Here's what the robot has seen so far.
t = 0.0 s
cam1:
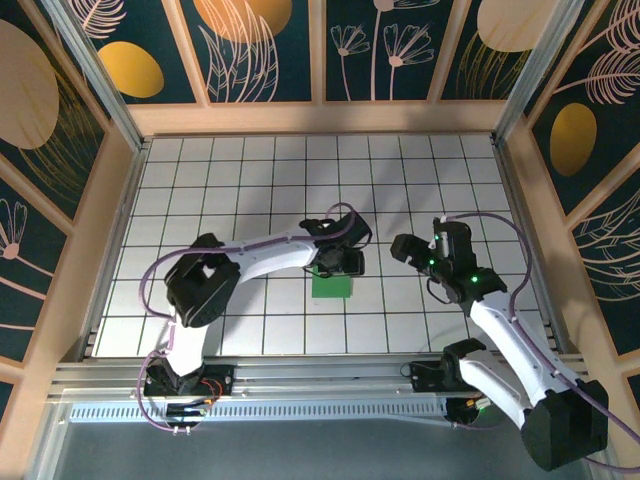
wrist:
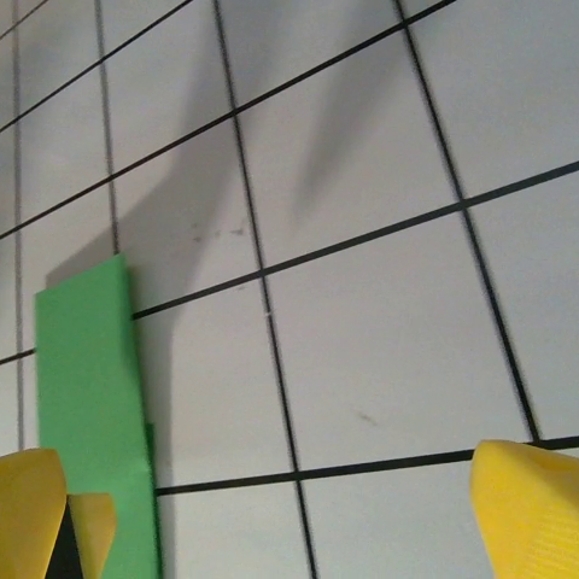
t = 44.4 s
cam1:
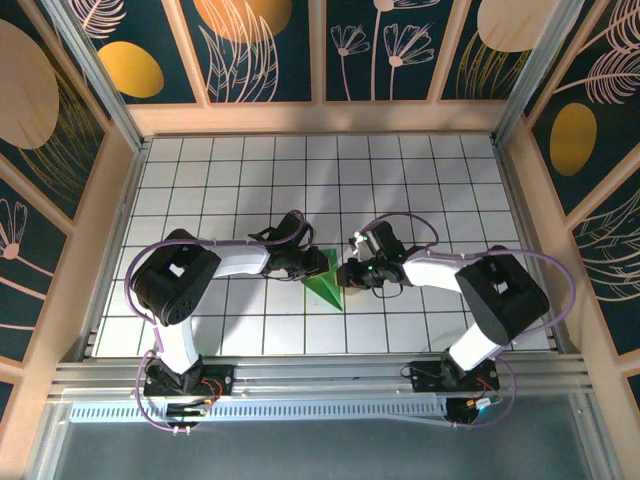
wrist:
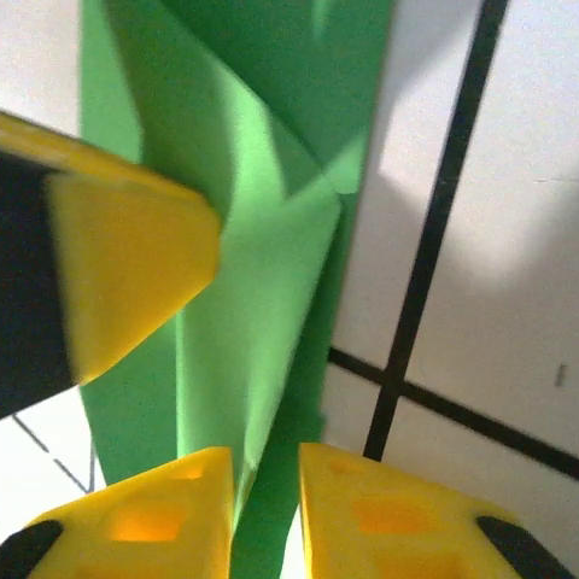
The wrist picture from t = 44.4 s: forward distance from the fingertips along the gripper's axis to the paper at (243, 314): 3 cm
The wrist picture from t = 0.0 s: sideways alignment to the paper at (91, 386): left: 10 cm
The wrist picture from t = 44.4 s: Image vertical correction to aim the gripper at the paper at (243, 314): up
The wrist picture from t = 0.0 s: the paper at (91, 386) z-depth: 29 cm
